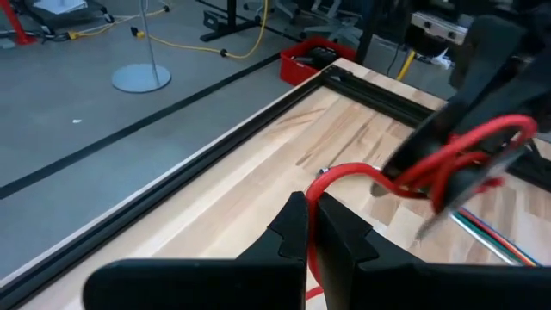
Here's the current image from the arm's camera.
**Question:** Who is nearer to the camera, pixel (400, 245) or pixel (220, 35)?
**Answer:** pixel (400, 245)

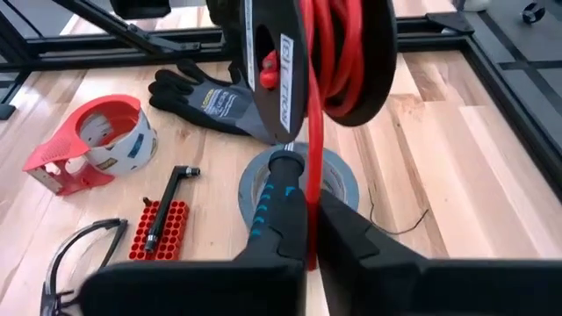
**Question:** Who is nearer to the camera, the spool at (303, 61) or the grey tape roll at (343, 183)?
**Answer:** spool

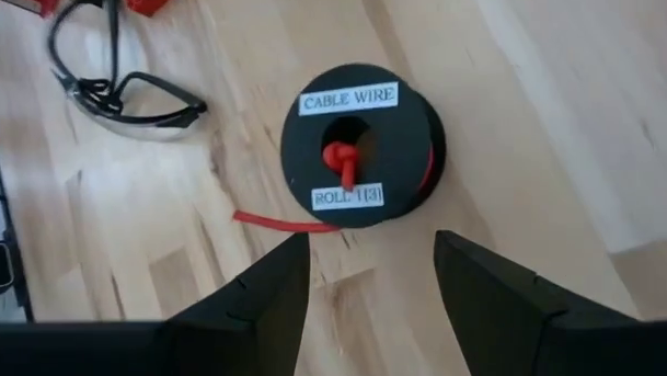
**Question:** Who is nearer to the camera, pixel (289, 146) or pixel (276, 364)?
**Answer:** pixel (276, 364)

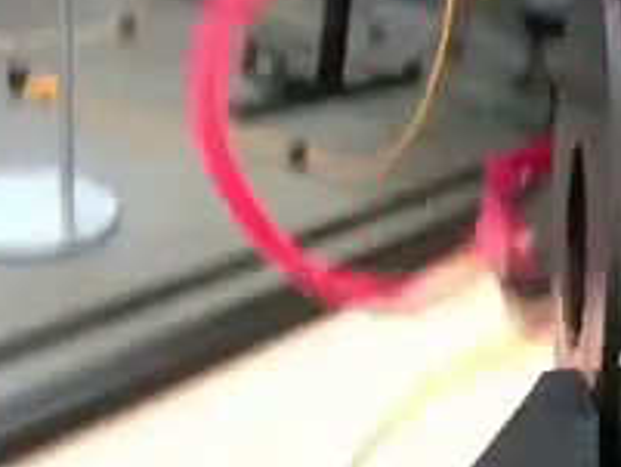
**Question:** Who is nearer to the camera, pixel (106, 329) or pixel (495, 91)?
**Answer:** pixel (106, 329)

